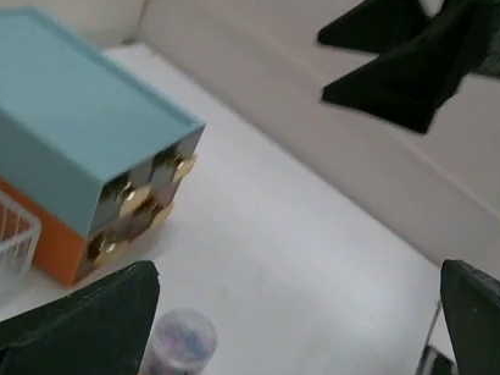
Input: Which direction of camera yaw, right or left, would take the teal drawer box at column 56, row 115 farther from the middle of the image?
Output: right
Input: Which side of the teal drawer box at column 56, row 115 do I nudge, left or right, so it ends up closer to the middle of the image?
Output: left
